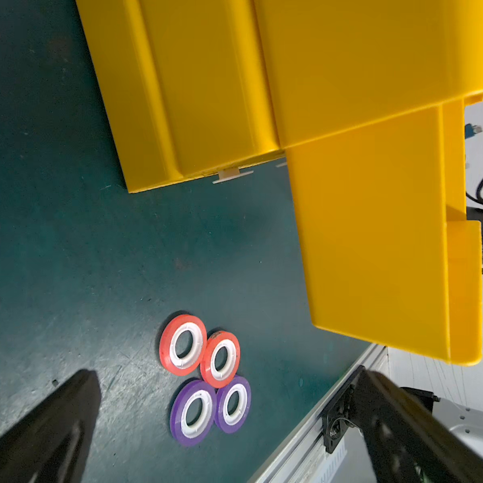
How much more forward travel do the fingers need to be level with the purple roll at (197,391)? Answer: 108 mm.
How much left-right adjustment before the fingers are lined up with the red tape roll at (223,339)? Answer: 6 mm to the left.
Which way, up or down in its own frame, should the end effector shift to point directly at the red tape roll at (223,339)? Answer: Down.
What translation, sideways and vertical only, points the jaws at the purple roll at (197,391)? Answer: 31 mm to the left / 158 mm down.
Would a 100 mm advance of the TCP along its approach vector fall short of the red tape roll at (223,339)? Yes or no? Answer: Yes.
